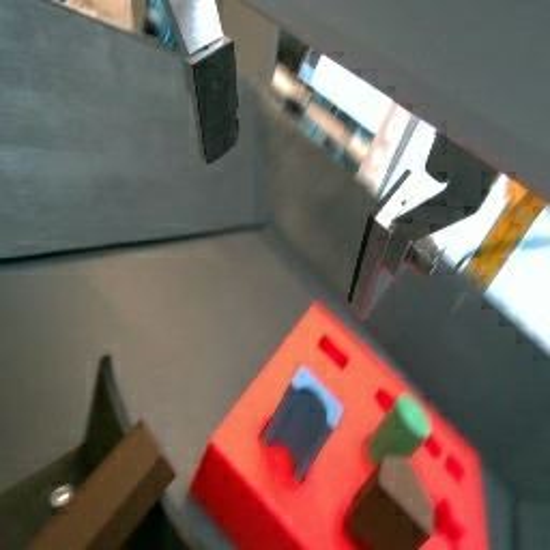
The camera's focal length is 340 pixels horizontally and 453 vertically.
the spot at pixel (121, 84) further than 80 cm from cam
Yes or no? No.
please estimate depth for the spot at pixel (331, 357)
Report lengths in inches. About 15.6 in.
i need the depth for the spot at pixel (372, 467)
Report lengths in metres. About 0.294 m.
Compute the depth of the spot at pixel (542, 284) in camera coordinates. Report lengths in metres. About 0.987 m.
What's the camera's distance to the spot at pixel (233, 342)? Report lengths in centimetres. About 39.2 cm.
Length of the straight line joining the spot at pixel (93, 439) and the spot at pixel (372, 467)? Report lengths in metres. About 0.226 m.
